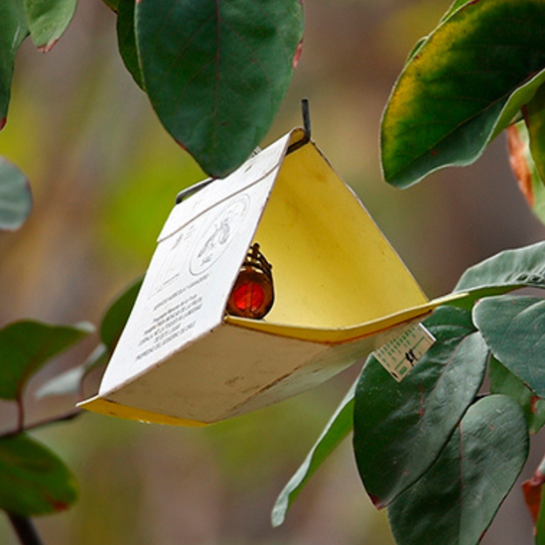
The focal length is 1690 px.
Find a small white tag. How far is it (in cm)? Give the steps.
Location: (405, 351)
Edges: (384, 367), (428, 332)
Size in the image = √((428 - 384)² + (367 - 332)²) = 56 px
True size ≈ 2.9 cm
Distance from the camera = focal length · true size / size in the image = 1690 · 2.9 / 56 = 87.5 cm
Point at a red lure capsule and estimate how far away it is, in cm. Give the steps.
Location: (252, 287)
Edges: (246, 317), (257, 244)
Size in the image = √((257 - 246)² + (317 - 244)²) = 74 px
True size ≈ 4.0 cm
Distance from the camera = focal length · true size / size in the image = 1690 · 4.0 / 74 = 91.4 cm
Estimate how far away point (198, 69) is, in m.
0.79
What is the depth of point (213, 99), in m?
0.78
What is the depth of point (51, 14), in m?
0.84
